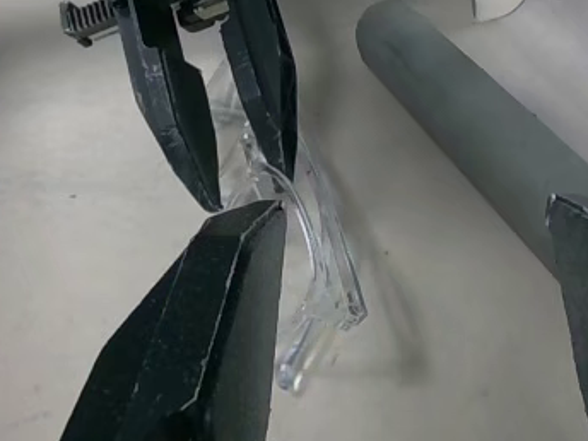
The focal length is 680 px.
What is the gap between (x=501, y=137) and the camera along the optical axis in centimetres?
19.1

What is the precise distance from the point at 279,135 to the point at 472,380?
81mm

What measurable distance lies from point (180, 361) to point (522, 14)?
0.24 meters

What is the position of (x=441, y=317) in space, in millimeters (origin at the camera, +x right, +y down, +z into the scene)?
(40, 26, 183)

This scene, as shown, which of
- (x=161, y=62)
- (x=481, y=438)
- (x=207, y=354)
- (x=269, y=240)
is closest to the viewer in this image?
(x=207, y=354)

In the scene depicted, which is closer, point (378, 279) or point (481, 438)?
point (481, 438)

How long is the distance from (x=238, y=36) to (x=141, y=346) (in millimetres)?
132

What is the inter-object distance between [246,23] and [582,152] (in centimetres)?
11.5

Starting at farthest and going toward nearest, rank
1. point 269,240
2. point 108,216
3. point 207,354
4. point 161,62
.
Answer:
point 108,216
point 161,62
point 269,240
point 207,354

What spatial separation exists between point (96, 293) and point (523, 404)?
0.12 metres

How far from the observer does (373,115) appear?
239 millimetres

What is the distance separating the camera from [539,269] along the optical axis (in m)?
0.19

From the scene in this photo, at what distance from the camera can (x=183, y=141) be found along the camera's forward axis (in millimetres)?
189

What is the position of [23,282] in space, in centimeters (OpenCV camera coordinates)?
(-8.2, 1.9, 21.4)

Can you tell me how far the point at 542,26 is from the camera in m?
0.26

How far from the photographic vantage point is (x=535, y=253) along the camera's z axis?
0.613ft

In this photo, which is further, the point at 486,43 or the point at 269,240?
the point at 486,43

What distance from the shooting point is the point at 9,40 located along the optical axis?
309 millimetres

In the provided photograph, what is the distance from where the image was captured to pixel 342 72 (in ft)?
0.84

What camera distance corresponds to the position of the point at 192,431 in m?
0.07

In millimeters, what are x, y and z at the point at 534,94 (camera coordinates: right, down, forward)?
(86, -45, 233)

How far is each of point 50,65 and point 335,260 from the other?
0.17 meters

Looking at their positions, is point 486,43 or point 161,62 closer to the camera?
point 161,62
